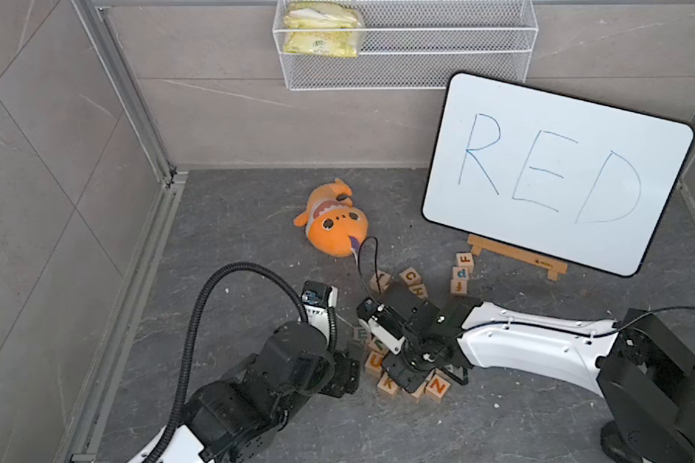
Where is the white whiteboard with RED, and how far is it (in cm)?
(514, 165), 97.3 cm
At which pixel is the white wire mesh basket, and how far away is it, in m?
(354, 37), 0.894 m
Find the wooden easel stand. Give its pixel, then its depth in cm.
(554, 267), 101.4 cm
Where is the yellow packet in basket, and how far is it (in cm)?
(328, 30), 89.4 cm
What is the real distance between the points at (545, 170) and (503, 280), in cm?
23.2
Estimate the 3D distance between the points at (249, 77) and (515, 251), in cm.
63.0
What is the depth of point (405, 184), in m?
1.212
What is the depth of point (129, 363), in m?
0.939
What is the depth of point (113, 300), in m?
1.074
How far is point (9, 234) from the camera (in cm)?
77.3
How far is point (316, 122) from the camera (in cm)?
118.2
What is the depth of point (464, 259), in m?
1.043
